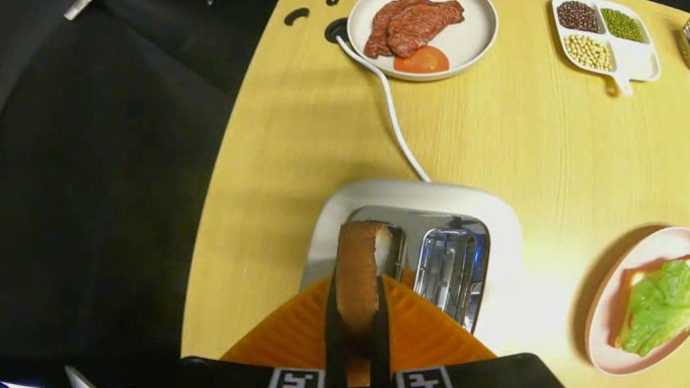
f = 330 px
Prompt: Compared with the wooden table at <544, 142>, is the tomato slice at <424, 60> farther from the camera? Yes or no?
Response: Yes

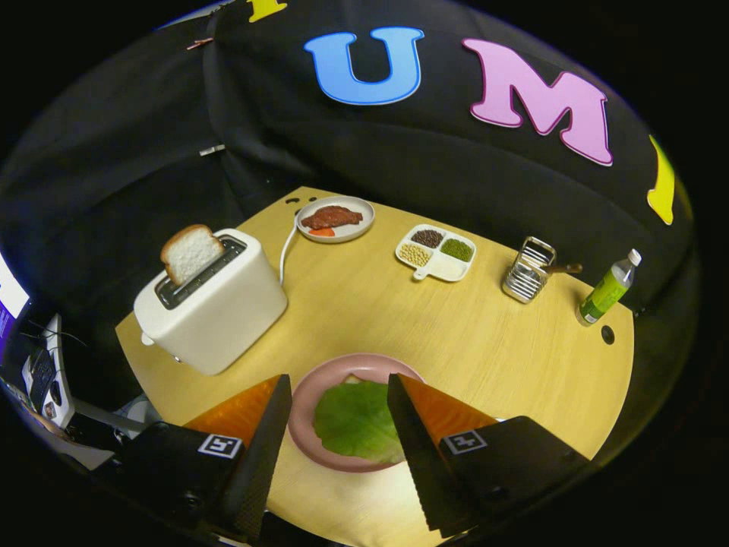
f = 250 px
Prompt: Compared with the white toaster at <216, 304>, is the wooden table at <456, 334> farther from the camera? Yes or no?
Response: Yes

